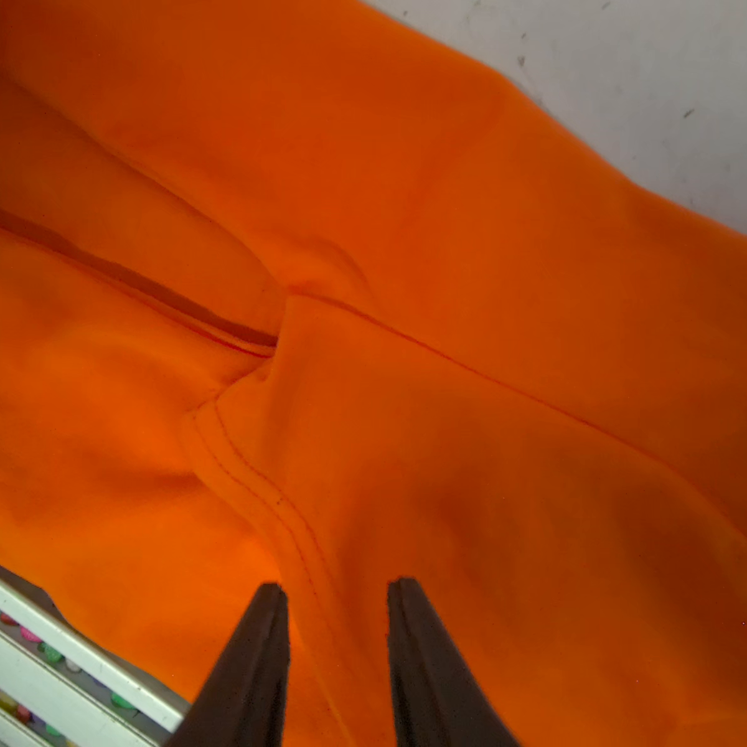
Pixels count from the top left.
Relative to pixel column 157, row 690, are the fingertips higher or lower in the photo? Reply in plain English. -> The fingertips are higher in the photo.
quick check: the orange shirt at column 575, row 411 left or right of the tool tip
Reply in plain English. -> Easy: right.
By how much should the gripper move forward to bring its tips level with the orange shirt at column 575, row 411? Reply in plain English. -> Around 2.1 inches forward.
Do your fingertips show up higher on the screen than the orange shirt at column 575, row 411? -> No.
